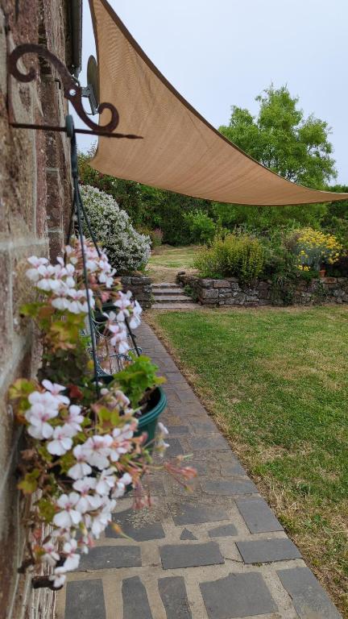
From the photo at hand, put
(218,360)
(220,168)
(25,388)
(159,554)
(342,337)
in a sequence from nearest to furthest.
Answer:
(25,388) < (159,554) < (220,168) < (218,360) < (342,337)

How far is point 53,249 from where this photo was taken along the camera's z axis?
1.88 meters

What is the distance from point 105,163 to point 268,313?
14.8 feet

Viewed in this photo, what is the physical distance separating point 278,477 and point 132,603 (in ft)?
3.89

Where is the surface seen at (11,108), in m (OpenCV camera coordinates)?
(-0.32, -0.40, 0.78)

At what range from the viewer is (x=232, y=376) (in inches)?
156

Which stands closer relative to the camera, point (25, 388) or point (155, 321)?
point (25, 388)

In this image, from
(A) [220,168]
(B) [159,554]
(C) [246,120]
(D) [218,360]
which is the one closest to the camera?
(B) [159,554]

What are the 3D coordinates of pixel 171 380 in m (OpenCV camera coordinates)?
(-0.03, 0.69, 3.81)

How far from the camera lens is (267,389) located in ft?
12.1

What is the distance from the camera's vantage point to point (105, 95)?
267 cm

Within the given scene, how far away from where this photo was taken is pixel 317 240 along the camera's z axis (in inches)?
314

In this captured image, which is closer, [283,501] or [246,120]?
[283,501]

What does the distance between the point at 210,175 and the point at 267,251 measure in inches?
183

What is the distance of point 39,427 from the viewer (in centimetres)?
68

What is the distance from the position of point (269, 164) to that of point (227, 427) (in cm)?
1226

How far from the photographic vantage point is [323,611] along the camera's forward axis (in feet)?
4.94

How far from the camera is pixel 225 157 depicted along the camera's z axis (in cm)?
295

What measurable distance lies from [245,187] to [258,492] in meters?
2.54

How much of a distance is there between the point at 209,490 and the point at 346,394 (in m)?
2.05

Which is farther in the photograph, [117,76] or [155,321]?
[155,321]

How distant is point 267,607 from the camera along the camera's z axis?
1.49 m

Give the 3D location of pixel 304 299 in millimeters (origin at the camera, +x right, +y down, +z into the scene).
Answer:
(2636, -204, 7938)
